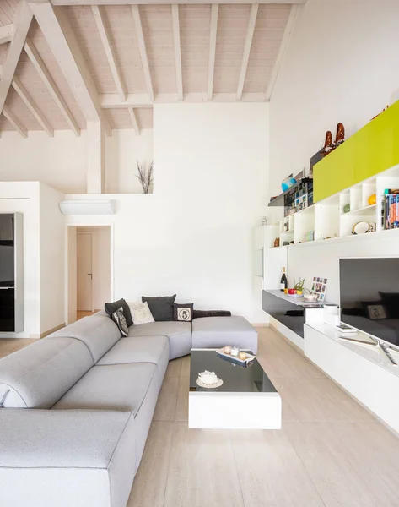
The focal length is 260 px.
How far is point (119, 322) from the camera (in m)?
3.109
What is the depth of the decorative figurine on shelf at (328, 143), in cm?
265.0
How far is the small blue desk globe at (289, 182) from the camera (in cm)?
352.7
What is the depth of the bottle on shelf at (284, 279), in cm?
410.9
